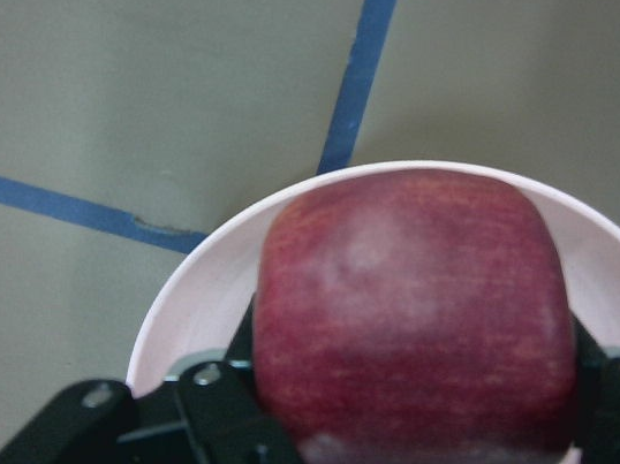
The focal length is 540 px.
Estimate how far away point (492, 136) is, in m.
0.183
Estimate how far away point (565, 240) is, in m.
0.175
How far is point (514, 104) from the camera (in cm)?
18.0
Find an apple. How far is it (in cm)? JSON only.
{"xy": [414, 331], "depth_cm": 10.6}
